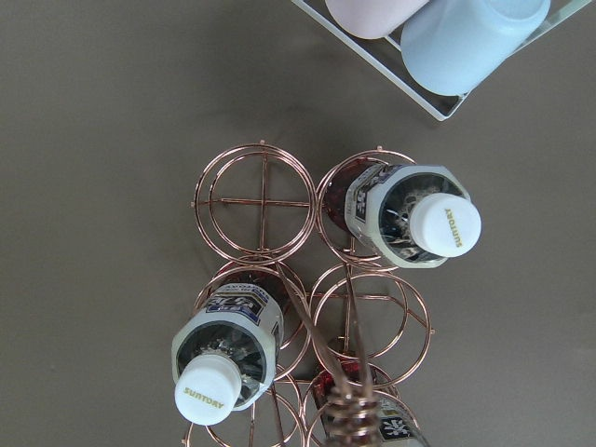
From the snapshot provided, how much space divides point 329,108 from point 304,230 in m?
0.120

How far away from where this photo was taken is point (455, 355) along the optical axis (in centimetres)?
43.6

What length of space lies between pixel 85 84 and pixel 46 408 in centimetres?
31.7

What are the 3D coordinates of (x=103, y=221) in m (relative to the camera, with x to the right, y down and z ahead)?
(-0.187, -0.005, 0.416)

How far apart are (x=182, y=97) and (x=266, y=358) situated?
26.7 centimetres

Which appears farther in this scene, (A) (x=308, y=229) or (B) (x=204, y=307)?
(A) (x=308, y=229)

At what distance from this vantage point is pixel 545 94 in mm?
426

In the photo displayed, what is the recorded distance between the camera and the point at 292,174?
42.0 cm

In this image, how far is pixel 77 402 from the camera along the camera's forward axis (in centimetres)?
42.4

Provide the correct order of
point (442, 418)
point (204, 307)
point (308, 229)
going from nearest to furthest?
1. point (204, 307)
2. point (308, 229)
3. point (442, 418)

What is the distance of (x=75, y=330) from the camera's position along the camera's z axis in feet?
1.380

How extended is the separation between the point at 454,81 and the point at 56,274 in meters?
0.394

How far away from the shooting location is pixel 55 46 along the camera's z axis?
0.406 m

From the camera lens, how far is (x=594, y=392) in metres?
0.443

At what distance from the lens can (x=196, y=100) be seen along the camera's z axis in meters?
0.414

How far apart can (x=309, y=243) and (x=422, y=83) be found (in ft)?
0.582

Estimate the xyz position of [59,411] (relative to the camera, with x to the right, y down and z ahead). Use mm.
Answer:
(-235, 182, 424)

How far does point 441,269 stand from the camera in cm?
43.1

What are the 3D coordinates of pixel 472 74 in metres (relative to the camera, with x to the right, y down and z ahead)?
(0.124, -0.109, 0.309)

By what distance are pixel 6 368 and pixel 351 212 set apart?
1.215 feet

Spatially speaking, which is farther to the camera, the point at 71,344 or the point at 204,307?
the point at 71,344

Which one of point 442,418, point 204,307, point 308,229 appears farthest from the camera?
point 442,418
